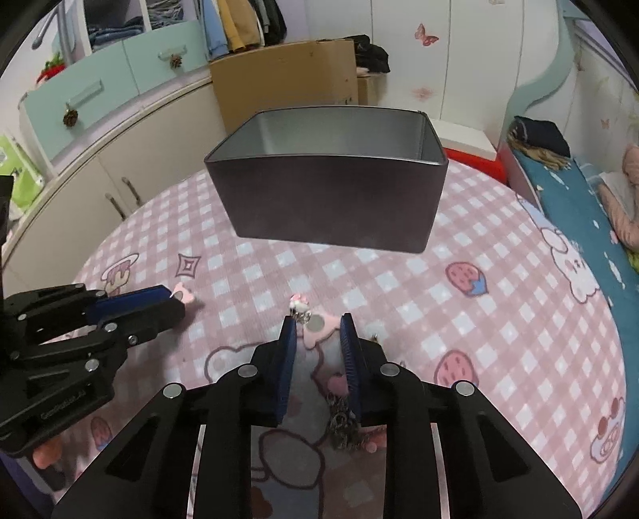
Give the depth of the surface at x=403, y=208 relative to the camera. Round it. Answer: 5 inches
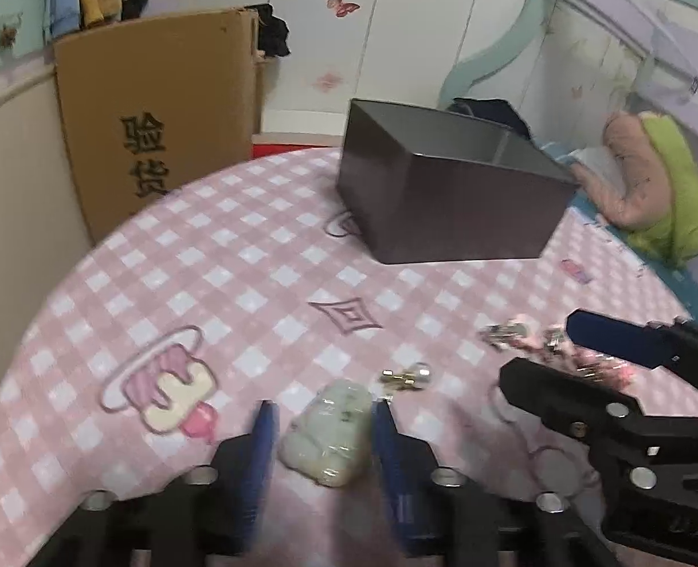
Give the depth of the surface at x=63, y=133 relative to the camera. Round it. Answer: 23 inches
